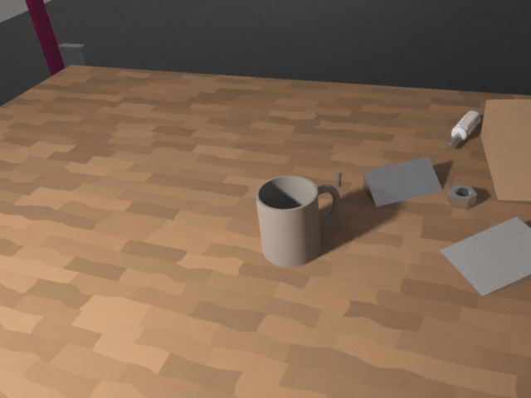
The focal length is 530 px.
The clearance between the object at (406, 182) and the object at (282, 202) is 7.7 centimetres.
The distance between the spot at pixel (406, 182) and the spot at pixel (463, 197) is 8.1 centimetres.
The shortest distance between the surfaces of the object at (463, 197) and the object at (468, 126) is 11.1 centimetres.
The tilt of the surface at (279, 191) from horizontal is 90 deg.
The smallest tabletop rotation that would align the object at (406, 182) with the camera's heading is 79 deg.
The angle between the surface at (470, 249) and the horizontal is 10 deg.
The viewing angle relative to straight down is 55 deg.
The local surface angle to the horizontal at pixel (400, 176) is 35 deg.
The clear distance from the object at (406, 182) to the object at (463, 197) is 1.8 centimetres.
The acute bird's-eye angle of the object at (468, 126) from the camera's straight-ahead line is 40 deg.
